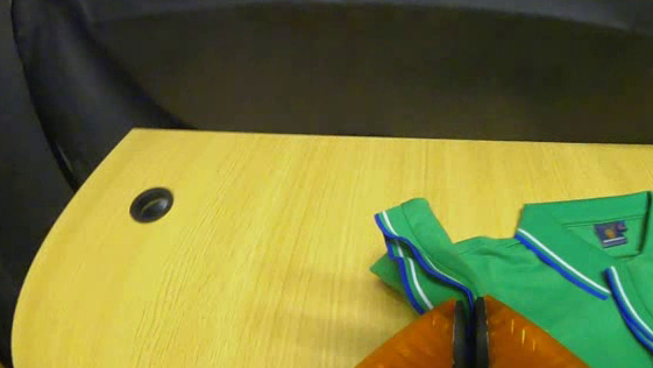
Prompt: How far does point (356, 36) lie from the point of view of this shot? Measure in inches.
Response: 12.4

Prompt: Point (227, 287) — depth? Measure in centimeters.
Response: 29.1

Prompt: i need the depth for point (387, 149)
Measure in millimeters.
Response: 385

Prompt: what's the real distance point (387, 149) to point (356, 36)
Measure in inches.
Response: 5.4

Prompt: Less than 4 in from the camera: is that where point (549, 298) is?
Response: No.

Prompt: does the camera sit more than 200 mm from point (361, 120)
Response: Yes.

